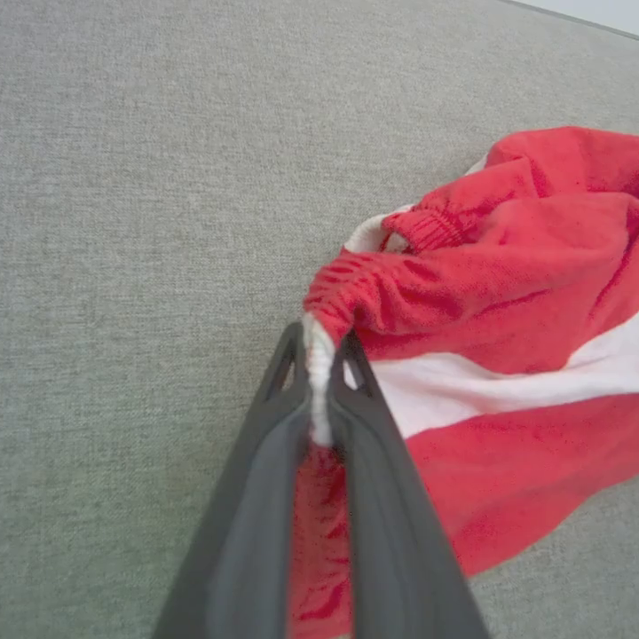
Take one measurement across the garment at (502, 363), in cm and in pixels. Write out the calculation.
True span ≈ 12.6 cm
Opposite edges: (410, 207), (583, 500)
Span in the image = √((583 - 410)² + (500 - 207)²) = 340 px
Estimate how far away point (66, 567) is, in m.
0.122
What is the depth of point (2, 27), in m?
0.192
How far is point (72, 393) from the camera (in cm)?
13.9
